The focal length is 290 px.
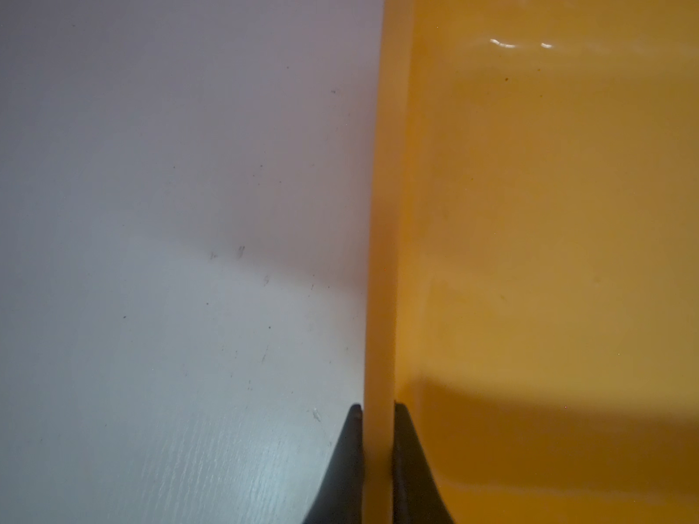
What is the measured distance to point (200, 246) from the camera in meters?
0.152

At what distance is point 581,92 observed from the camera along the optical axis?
0.430ft

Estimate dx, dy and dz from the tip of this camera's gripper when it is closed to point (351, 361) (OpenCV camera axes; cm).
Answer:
(-0.6, -0.3, 5.2)

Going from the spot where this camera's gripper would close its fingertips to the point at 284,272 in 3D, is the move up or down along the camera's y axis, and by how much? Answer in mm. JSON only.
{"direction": "up", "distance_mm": 45}

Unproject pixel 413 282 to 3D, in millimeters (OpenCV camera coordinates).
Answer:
(31, 9, 140)

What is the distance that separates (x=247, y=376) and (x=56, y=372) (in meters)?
0.094

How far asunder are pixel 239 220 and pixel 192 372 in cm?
7.5

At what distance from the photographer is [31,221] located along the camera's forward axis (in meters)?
0.157

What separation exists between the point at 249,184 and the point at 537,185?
0.141 metres

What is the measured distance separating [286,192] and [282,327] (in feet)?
0.206

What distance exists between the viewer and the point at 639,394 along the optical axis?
0.135 meters

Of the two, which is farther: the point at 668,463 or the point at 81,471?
the point at 81,471

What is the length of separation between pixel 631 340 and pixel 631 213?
5.8 centimetres

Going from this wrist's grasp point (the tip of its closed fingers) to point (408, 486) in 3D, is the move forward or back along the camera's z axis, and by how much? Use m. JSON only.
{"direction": "back", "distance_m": 0.033}

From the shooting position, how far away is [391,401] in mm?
80

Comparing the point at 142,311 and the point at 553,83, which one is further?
the point at 142,311

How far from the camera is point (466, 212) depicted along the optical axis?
0.138 meters

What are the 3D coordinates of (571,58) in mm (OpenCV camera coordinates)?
(105, -90, 129)

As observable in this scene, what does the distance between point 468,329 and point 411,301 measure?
3.1 cm

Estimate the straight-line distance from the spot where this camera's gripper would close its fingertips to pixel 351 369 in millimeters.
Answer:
52

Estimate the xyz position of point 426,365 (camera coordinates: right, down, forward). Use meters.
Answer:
(0.038, 0.047, 0.140)

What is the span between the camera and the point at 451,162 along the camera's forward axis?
138mm

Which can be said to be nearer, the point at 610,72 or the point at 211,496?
the point at 610,72

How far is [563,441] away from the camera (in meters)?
0.137

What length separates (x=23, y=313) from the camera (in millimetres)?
158
